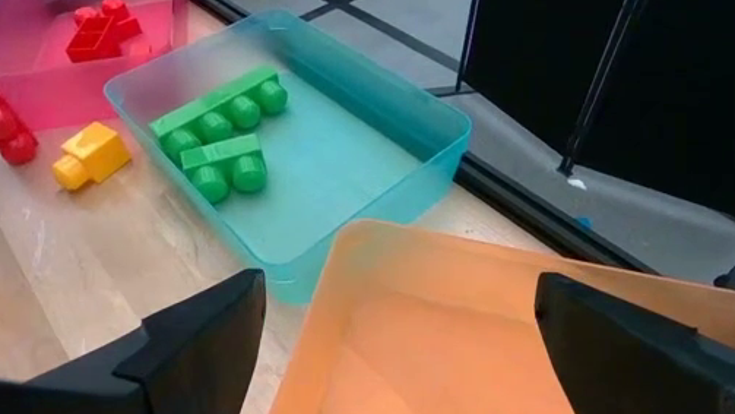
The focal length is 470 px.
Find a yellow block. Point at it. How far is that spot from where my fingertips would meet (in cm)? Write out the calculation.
Where the fingertips would meet: at (407, 286), depth ≈ 10.9 cm
Yellow block: at (94, 157), depth ≈ 39.5 cm
Ahead = object depth − fingertip depth = 39.5 − 10.9 = 28.6 cm
Right of the fingertips ≈ -23.6 cm
Down from the fingertips ≈ -5.9 cm
Total distance = √(ahead² + right² + down²) = √(28.6² + (-23.6)² + (-5.9)²) = 37.5 cm
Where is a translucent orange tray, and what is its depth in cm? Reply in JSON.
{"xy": [420, 366], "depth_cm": 29.7}
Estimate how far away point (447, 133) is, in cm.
37.0
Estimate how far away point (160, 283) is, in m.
0.343
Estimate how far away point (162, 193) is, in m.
0.399
